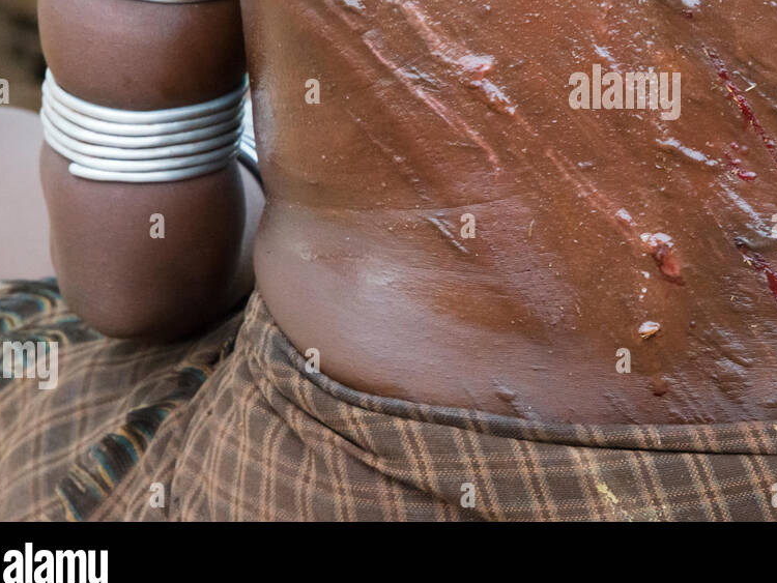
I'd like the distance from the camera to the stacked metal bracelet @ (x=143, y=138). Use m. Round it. 0.85 m from the camera.
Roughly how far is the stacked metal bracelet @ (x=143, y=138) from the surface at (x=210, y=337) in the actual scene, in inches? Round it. They're about 5 in apart.
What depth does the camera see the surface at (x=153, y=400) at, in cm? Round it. The camera is 89 cm from the surface at (x=153, y=400).
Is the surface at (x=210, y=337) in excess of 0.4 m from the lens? Yep
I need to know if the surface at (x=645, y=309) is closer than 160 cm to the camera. Yep
